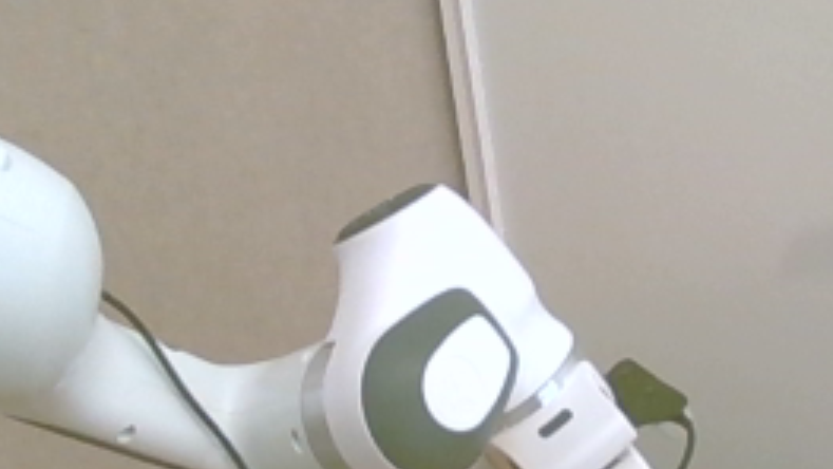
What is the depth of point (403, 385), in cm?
61.9
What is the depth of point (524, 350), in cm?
70.7
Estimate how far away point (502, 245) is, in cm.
71.0
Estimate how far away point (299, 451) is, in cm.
65.6
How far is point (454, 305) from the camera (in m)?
0.653
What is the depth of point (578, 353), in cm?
73.5
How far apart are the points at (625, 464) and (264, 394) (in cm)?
20.2
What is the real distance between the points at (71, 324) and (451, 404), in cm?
19.4
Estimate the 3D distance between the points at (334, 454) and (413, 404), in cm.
5.5
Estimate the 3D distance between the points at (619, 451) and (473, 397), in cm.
9.5
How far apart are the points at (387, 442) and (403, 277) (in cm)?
9.4
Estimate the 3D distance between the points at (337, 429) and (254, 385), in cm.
8.4
